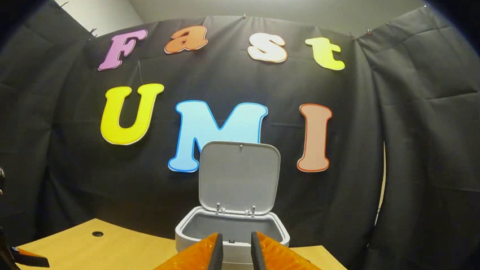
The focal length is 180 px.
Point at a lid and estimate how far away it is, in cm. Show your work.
Position in the image: (238, 164)
Opposite edges: (199, 174), (277, 180)
Size in pixels = sqrt((277 - 199)**2 + (180 - 174)**2) = 78 px
True size ~ 19.0 cm
Depth = focal length * true size / size in pixels = 180 * 19.0 / 78 = 43.8 cm
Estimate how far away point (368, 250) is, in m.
0.562
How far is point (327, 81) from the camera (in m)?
0.656
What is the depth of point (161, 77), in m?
0.647
